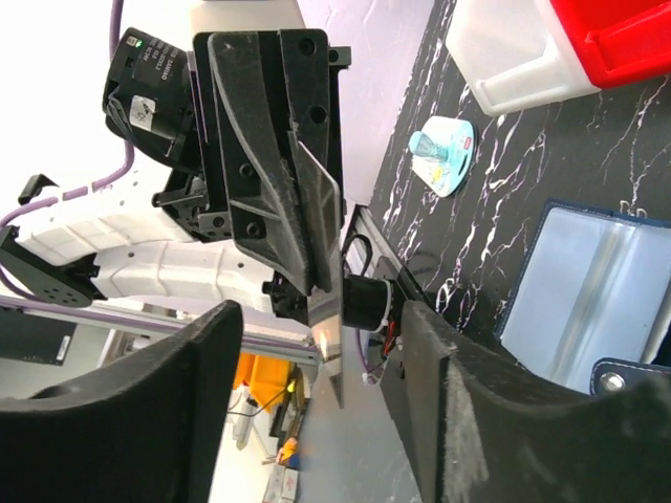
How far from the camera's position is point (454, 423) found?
0.082 meters

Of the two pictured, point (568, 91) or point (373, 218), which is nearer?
point (568, 91)

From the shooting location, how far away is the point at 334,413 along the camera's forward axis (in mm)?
679

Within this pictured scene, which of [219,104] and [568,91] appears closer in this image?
[219,104]

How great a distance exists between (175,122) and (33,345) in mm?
929

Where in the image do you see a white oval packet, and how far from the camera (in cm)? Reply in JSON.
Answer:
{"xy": [441, 146], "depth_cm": 50.0}

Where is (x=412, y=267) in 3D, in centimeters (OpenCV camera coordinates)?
(8.8, 1.9, 51.6)

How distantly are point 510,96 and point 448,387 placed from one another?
28.7 centimetres

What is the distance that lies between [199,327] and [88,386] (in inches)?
1.50

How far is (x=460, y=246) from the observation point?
414 millimetres

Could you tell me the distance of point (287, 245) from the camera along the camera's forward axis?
0.601 ft

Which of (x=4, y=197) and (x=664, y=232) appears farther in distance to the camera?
(x=4, y=197)

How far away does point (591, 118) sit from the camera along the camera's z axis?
0.282 metres

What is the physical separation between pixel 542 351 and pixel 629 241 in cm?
7.8

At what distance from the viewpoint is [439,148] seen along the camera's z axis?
1.629ft

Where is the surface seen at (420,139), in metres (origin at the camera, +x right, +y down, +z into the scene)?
(0.101, -0.131, 0.534)

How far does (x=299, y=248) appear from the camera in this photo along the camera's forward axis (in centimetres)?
17.3

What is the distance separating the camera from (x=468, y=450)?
2.90 inches
